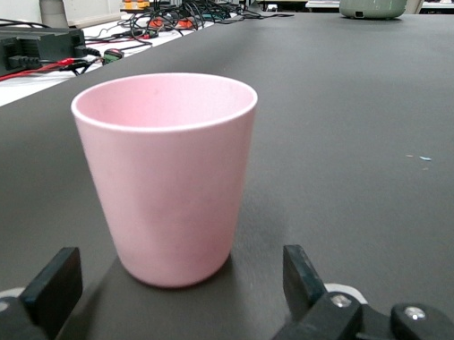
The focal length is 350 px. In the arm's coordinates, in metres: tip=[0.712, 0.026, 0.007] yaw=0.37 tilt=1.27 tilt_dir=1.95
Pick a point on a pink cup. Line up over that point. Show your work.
Pink cup: pixel (166, 137)
Going straight down, the gripper lands at: (184, 272)
Gap right in the picture ≈ 0.000 m
Gap up in the picture ≈ -0.024 m (measured in the arm's xy plane; from this camera angle, the point appears above the landing spot)
Picture right, in the arm's axes = (cos(yaw), sin(yaw)) = (cos(0.37), sin(0.37)) = (0.932, 0.362)
Picture up, in the arm's axes = (-sin(yaw), cos(yaw)) = (-0.362, 0.932)
Move = gap right * picture right + gap up * picture up = 0.000 * (0.932, 0.362) + (-0.024) * (-0.362, 0.932) = (0.009, -0.022) m
New position = tip + move = (0.712, 0.026) + (0.009, -0.022) = (0.721, 0.004) m
Length of the move = sqrt(0.009^2 + (-0.022)^2) = 0.024 m
Lined up before moving (within 0.02 m)? 0.024 >= 0.02, so no
